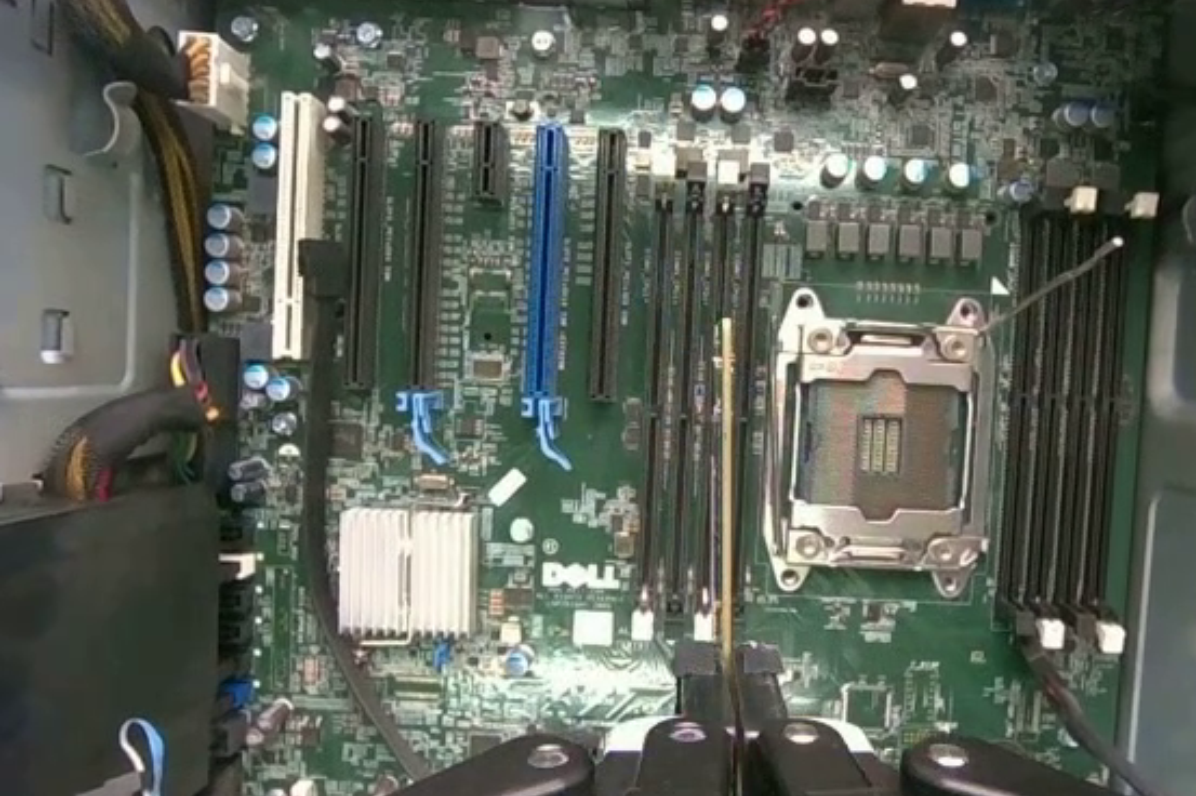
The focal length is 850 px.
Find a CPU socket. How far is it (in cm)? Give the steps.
Pixel: (876, 474)
Edge pixels: (871, 568), (885, 324)
Span in pixels = √((885 - 871)² + (568 - 324)²) = 244 px
True span ≈ 8.3 cm
Distance = focal length × true span / span in pixels = 850 × 8.3 / 244 = 28.9 cm
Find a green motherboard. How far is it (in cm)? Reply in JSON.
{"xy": [593, 572], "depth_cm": 29.4}
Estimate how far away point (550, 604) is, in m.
0.295
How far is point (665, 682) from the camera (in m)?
0.296
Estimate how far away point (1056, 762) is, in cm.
29.9
